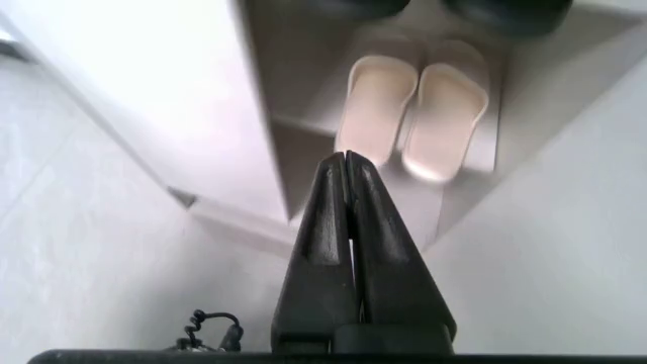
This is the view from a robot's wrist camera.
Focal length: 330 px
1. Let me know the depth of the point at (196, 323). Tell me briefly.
0.684 m.
